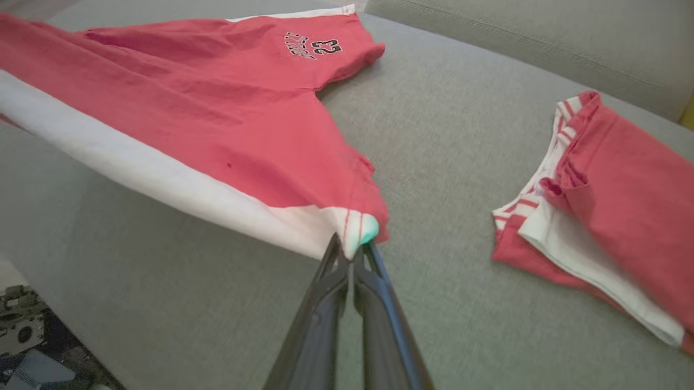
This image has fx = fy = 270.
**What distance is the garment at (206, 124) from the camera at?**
~221 mm

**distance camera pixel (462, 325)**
~180 mm

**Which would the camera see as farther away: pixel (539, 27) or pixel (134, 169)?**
pixel (539, 27)

